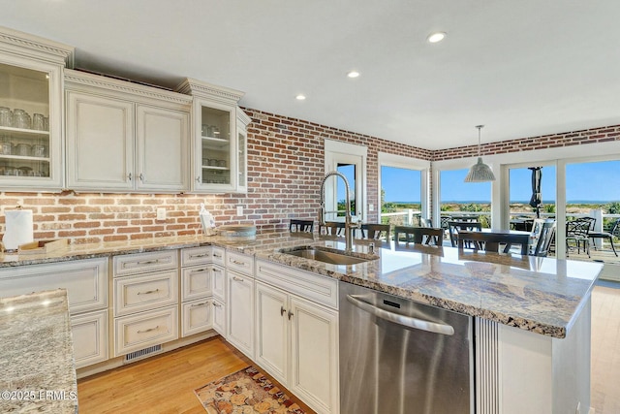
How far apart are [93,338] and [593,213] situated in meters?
6.68

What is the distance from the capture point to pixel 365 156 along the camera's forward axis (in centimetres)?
470

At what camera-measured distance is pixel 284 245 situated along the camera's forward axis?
226 cm

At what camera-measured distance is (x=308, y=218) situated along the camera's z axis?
13.4 feet

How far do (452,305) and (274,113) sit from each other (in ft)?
10.4

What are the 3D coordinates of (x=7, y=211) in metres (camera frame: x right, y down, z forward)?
(-2.05, 0.03, 1.97)

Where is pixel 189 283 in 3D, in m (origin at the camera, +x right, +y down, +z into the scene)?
(-1.03, 0.66, 2.50)

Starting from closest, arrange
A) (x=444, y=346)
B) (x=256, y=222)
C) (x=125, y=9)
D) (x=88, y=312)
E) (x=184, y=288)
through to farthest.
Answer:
(x=444, y=346) < (x=125, y=9) < (x=88, y=312) < (x=184, y=288) < (x=256, y=222)

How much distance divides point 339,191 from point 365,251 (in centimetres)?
243

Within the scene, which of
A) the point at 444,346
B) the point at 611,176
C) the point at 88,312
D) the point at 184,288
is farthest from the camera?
the point at 611,176

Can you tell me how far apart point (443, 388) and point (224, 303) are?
5.95 feet

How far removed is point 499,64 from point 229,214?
289cm

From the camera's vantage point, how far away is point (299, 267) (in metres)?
1.62

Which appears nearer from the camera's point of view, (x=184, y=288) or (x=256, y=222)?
(x=184, y=288)

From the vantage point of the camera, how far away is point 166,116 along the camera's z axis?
8.54 feet

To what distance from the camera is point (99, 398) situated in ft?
6.24

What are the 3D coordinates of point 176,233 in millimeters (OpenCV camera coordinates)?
(-1331, 261, 2910)

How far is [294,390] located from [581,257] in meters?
5.46

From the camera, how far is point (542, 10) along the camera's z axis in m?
1.68

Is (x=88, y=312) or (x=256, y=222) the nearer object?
(x=88, y=312)

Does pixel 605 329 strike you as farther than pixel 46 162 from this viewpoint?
Yes

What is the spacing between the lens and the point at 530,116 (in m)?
3.74

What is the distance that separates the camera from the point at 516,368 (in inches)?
36.4
